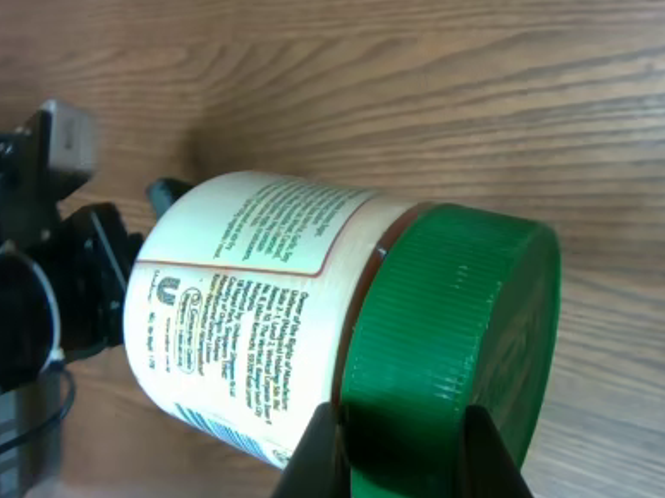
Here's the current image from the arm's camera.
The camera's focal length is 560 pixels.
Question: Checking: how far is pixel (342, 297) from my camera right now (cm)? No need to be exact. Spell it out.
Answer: ten centimetres

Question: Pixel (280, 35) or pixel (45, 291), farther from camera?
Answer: pixel (280, 35)

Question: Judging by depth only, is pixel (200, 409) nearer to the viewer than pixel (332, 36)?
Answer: yep

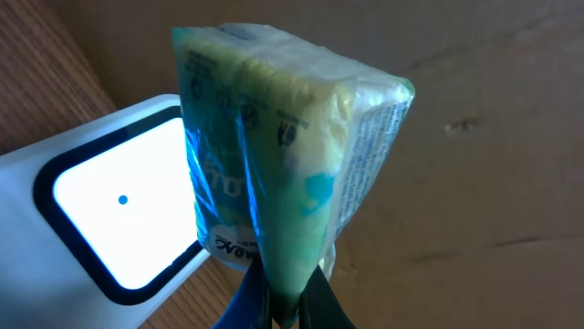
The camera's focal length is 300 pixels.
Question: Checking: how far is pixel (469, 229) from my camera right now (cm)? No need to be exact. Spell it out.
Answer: twenty-two centimetres

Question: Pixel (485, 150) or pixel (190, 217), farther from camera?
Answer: pixel (485, 150)

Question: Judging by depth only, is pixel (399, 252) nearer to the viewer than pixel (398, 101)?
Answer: nope

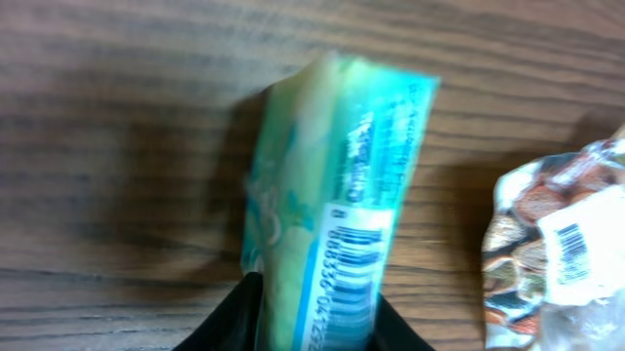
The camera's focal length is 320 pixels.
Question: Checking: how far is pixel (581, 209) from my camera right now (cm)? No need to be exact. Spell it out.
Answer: twelve centimetres

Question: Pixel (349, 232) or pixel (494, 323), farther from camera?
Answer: pixel (494, 323)

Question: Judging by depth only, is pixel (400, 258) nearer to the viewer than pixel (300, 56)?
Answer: nope

